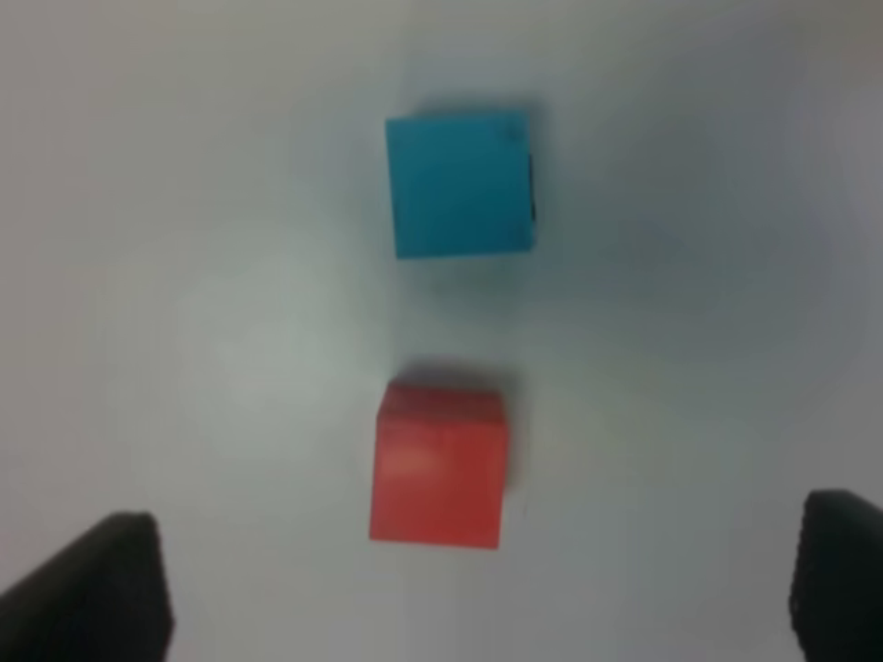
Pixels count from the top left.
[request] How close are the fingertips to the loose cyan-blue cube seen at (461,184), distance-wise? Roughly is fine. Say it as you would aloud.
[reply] Five inches.
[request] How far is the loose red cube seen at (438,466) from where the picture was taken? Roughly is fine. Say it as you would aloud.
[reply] Ten inches.
